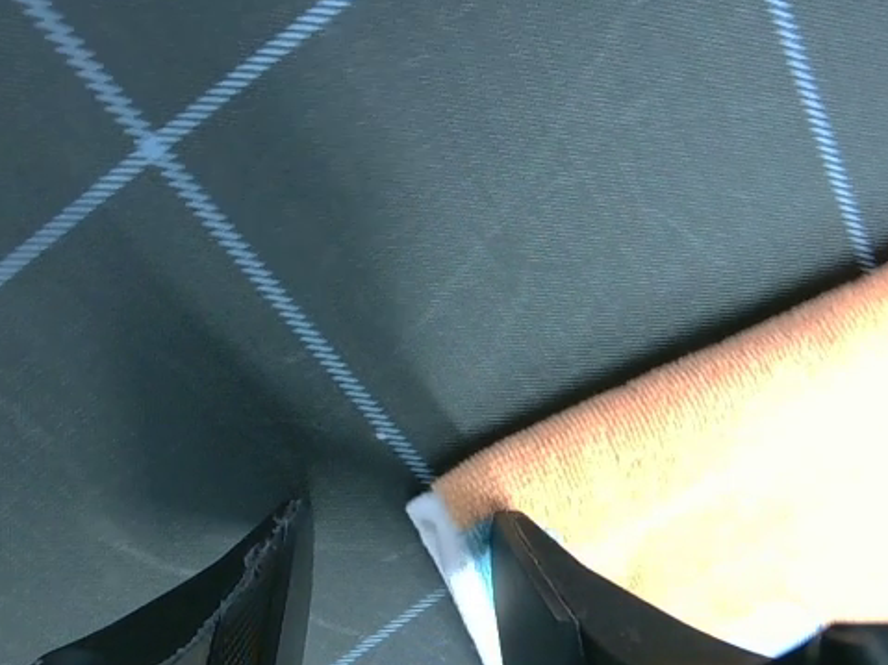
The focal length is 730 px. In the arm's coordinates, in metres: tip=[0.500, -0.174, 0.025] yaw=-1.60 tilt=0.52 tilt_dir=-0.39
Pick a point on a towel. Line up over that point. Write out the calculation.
Towel: at (799, 478)
Spot straight below the gripper: (394, 500)
Offset right in the image: about 0.095 m
Offset up in the image: about -0.001 m
Image right, in the arm's axes = (cos(yaw), sin(yaw)) = (cos(-1.60), sin(-1.60)) = (-0.029, -1.000)
Image up, in the arm's axes = (-sin(yaw), cos(yaw)) = (1.000, -0.029)
Move = offset right * image right + offset up * image up = 0.095 * (-0.029, -1.000) + (-0.001) * (1.000, -0.029) = (-0.004, -0.095) m
New position = tip + move = (0.500, -0.174) + (-0.004, -0.095) = (0.496, -0.269) m
Distance to move = sqrt((-0.004)^2 + (-0.095)^2) = 0.095 m
Lined up already (within 0.02 m)? 0.095 >= 0.02, so no
